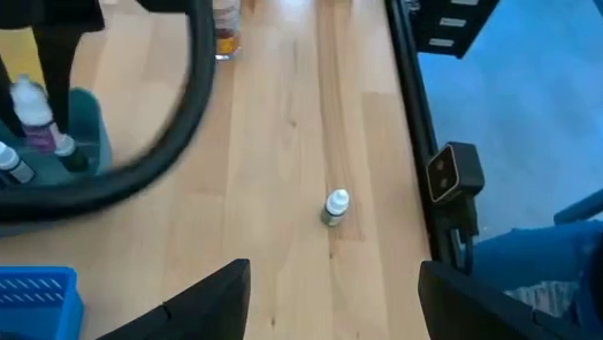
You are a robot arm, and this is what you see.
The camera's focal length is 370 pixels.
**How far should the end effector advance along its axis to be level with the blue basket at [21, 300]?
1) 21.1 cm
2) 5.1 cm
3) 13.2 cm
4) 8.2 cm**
3) 13.2 cm

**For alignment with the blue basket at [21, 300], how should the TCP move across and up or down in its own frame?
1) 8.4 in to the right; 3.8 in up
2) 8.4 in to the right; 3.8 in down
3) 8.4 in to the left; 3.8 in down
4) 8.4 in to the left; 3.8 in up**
3) 8.4 in to the left; 3.8 in down

